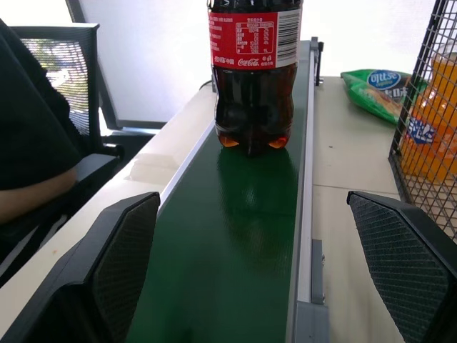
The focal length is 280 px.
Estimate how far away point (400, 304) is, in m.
0.072
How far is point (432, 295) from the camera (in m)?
0.061
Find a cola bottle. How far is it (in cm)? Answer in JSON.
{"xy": [253, 71], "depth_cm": 18.1}
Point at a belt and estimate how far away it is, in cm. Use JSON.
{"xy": [243, 235], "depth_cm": 14.5}
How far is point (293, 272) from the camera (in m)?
0.127
